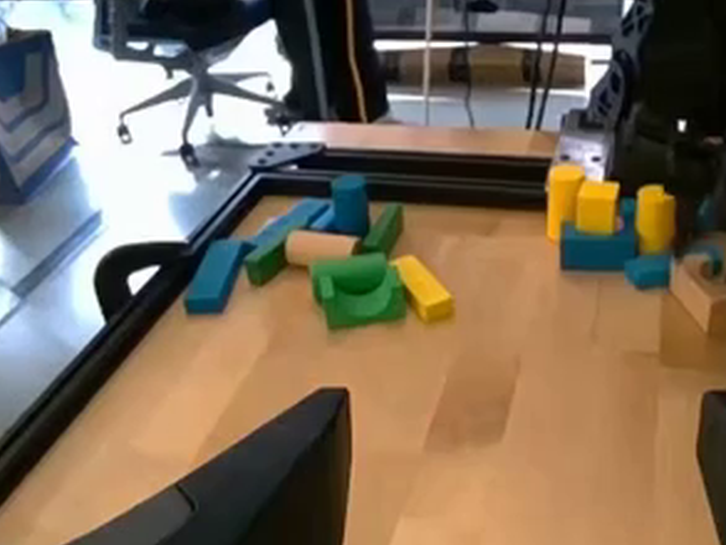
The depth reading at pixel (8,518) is 1.6 ft.
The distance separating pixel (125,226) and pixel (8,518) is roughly 7.5 ft.
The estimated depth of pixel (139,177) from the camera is 9.8 ft.
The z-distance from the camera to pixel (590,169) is 2.3 ft.
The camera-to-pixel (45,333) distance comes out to 7.3 ft.
